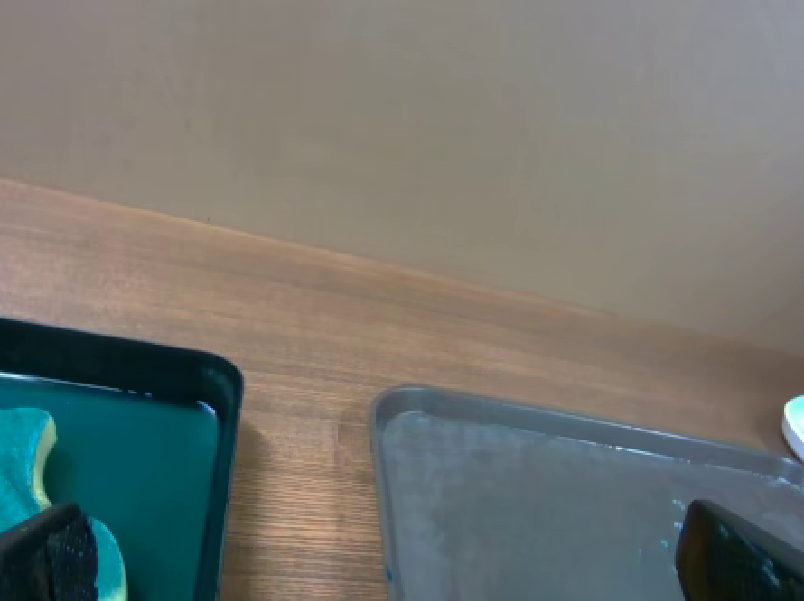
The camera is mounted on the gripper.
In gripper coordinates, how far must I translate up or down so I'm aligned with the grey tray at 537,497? Down 19.2 cm
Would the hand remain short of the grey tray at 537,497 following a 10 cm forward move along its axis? Yes
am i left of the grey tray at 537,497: Yes
